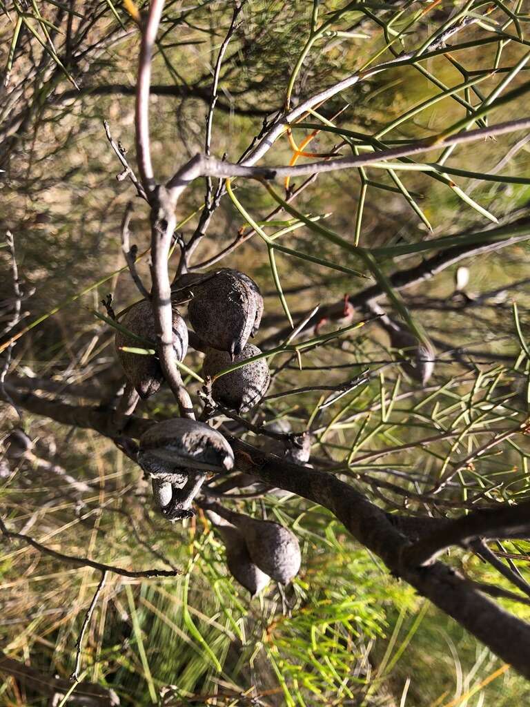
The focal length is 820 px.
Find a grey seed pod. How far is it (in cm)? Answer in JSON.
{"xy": [143, 363], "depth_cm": 24.1}
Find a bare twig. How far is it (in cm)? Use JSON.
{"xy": [85, 626], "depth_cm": 26.7}
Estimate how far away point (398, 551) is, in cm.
19.3
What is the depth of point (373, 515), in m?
0.205
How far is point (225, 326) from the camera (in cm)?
25.2
